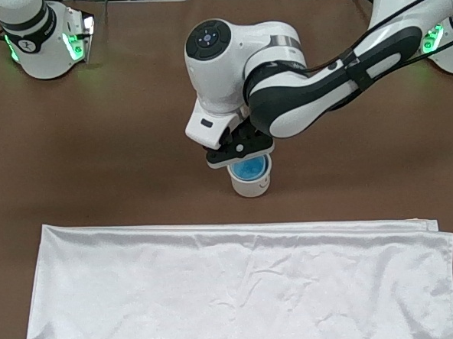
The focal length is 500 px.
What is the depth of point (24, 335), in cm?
104.4
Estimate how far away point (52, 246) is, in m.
1.105
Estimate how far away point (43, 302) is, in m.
1.065
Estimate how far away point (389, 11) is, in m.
0.645
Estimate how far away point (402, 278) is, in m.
1.072
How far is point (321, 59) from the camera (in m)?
1.267
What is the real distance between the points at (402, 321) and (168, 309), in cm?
48.6
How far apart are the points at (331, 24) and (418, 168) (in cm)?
45.3
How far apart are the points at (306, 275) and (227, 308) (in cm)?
18.1
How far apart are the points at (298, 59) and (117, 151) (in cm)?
61.7
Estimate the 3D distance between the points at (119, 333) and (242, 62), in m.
0.610
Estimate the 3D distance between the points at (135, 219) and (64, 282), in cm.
20.2
